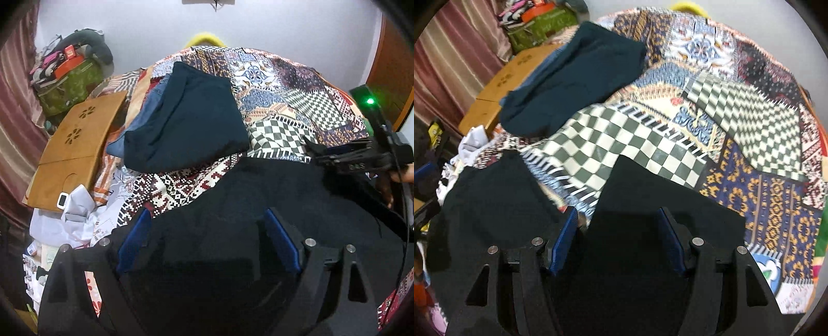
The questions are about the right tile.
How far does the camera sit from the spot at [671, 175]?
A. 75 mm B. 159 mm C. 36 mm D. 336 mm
B
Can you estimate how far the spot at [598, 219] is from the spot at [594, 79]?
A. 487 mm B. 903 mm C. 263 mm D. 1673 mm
C
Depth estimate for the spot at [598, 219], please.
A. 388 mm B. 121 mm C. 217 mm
B
